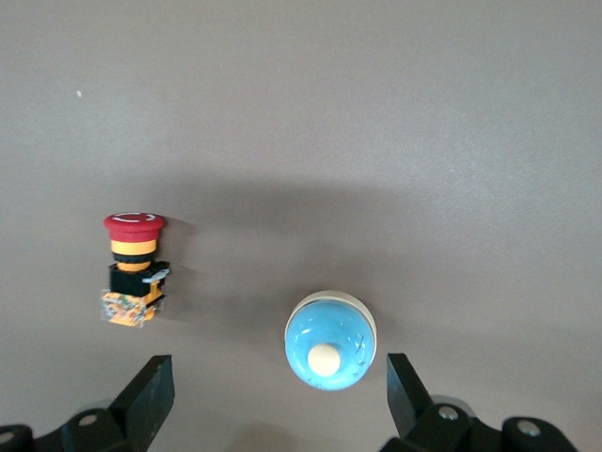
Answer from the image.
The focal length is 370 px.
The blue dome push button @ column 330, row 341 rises 41 mm from the table.
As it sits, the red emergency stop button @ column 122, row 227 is 33 mm tall.
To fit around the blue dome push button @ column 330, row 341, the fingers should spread 59 mm.
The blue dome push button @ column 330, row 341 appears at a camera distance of 225 mm.
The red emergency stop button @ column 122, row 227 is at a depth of 243 mm.
